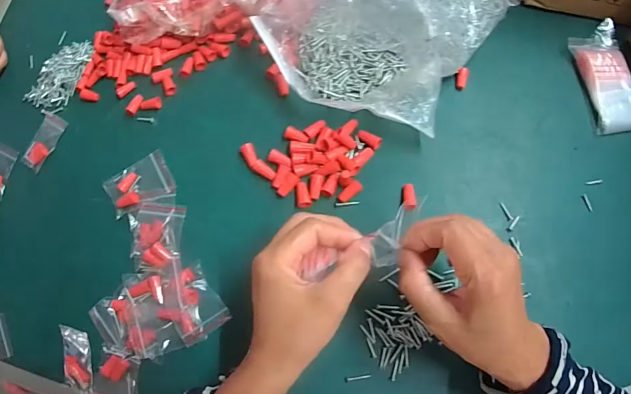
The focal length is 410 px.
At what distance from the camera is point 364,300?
1.139 ft

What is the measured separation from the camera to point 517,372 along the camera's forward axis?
0.791 feet

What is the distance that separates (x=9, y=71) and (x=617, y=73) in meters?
0.79

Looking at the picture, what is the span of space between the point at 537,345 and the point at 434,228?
11.7 cm

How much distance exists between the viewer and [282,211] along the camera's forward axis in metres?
0.37

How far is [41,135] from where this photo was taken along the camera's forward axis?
406mm

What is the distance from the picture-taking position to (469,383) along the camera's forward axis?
0.32 metres

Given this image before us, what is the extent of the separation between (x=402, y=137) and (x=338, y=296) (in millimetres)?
188

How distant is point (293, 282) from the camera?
0.855 feet

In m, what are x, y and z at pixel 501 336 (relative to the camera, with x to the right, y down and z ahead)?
(0.119, 0.093, 0.236)

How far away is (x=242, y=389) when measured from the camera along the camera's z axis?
0.27 meters

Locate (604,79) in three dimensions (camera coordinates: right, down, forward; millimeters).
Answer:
(323, -124, 364)

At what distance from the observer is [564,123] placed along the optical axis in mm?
379

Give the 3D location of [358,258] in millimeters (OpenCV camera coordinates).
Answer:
(29, 42, 276)

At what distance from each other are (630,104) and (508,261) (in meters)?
0.30

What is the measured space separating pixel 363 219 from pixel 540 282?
180 mm

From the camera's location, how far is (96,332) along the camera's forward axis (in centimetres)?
34.8
